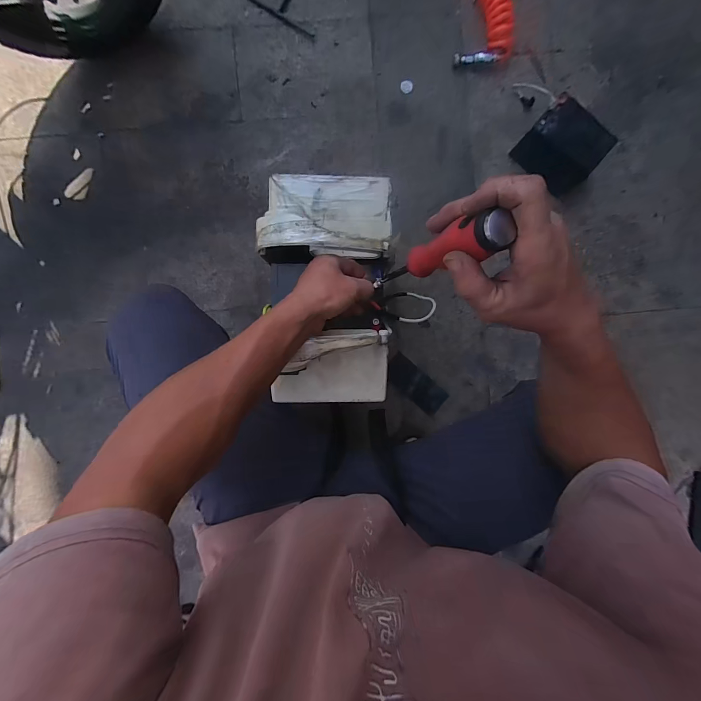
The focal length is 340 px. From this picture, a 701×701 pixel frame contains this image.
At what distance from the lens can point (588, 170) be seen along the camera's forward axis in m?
0.64

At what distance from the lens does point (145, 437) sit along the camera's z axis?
23.0 centimetres

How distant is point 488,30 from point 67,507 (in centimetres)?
102.5

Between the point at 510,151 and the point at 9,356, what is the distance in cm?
116.6

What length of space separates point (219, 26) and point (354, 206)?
658mm

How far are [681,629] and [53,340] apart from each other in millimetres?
1012

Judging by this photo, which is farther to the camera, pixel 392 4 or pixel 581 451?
pixel 392 4

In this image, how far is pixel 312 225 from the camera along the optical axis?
0.37m

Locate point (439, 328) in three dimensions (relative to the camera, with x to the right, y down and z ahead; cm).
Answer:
(19.7, -4.9, 74.6)

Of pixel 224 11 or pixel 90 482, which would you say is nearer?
pixel 90 482

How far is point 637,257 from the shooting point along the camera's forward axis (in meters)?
0.73

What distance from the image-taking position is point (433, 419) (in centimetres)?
74.8

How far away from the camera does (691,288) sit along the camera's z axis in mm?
751

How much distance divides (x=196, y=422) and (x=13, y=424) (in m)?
0.77

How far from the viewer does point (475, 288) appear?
23.7 cm

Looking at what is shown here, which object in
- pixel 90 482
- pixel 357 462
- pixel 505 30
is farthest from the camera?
pixel 505 30

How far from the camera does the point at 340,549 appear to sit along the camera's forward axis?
0.896 feet

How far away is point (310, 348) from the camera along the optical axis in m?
0.38

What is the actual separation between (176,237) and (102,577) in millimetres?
706

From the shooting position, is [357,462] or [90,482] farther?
[357,462]

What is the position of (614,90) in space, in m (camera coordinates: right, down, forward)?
(0.582, -0.574, 0.744)

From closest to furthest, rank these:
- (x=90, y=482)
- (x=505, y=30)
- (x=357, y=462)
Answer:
(x=90, y=482) < (x=357, y=462) < (x=505, y=30)

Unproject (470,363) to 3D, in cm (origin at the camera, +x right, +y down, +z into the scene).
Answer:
(27.1, 3.0, 76.3)
